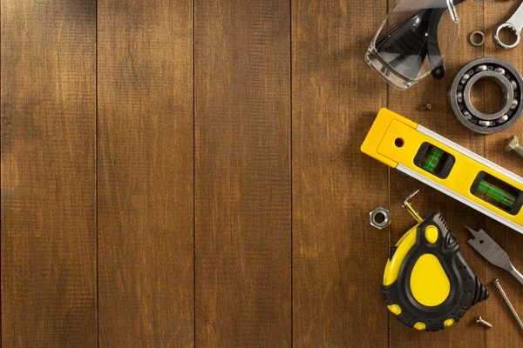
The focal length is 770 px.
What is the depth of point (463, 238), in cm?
69.3
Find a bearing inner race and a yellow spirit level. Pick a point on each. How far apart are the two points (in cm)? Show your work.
Bearing inner race: at (502, 86), depth ~ 68.5 cm
Yellow spirit level: at (446, 168), depth ~ 67.1 cm
Difference across the image ~ 9.0 cm
Depth difference = 68.5 - 67.1 = 1.4 cm
Straight-line distance = sqrt(difference across the image**2 + depth difference**2) = sqrt(9.0**2 + 1.4**2) = 9.1 cm
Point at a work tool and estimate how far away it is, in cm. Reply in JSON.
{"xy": [429, 277], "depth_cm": 66.5}
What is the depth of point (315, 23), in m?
0.688
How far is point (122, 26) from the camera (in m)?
0.681
